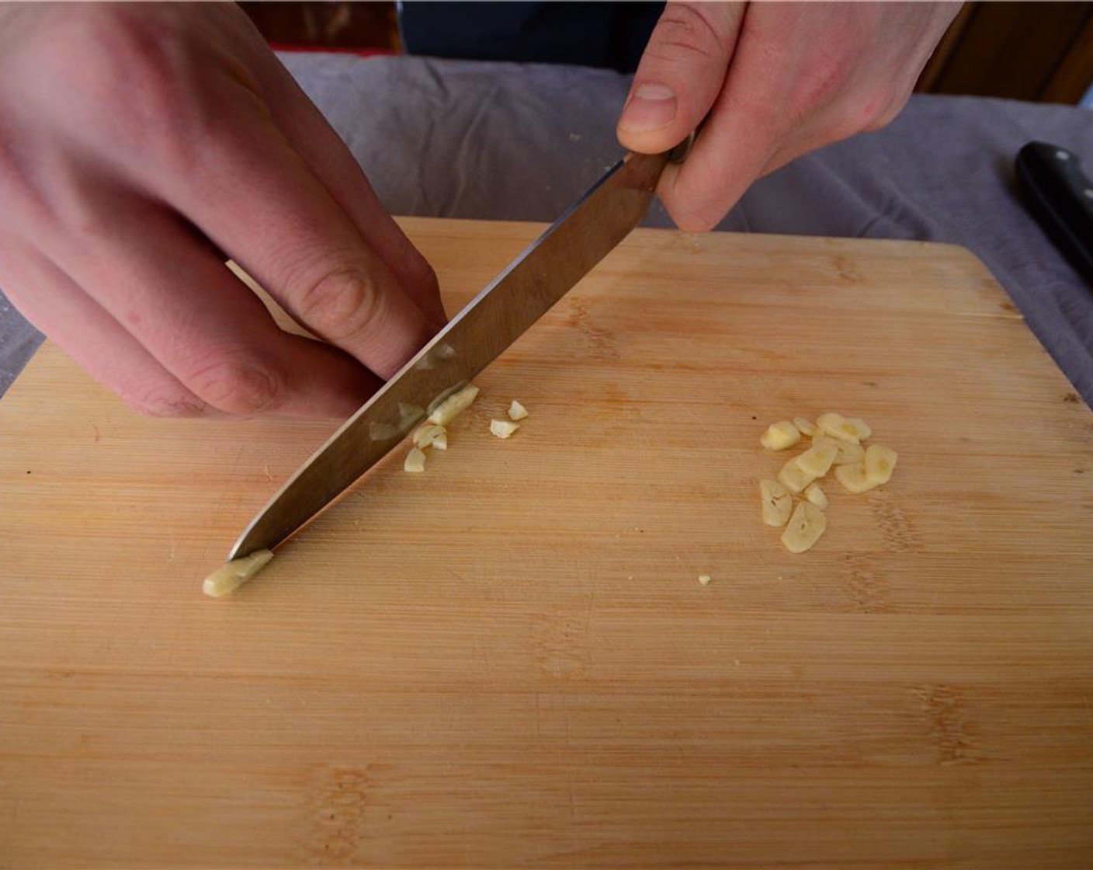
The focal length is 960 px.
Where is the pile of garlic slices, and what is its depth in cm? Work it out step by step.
Location: (817, 466)
Edge pixels: (771, 524), (865, 422)
Size in the image = √((865 - 771)² + (524 - 422)²) = 139 px
True size ≈ 4.5 cm
Distance from the camera = focal length × true size / size in the image = 960 × 4.5 / 139 = 31.1 cm
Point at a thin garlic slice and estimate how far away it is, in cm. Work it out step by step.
Location: (235, 573)
Edge pixels: (202, 591), (272, 553)
Size in the image = √((272 - 202)² + (591 - 553)²) = 80 px
True size ≈ 2.2 cm
Distance from the camera = focal length × true size / size in the image = 960 × 2.2 / 80 = 26.4 cm
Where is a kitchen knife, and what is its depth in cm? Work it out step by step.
Location: (463, 344)
Edge pixels: (227, 557), (690, 140)
Size in the image = √((690 - 227)² + (557 - 140)²) = 623 px
True size ≈ 19.1 cm
Distance from the camera = focal length × true size / size in the image = 960 × 19.1 / 623 = 29.4 cm
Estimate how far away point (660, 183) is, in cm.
32.0
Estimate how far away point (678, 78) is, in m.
0.28
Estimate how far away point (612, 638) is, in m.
0.27
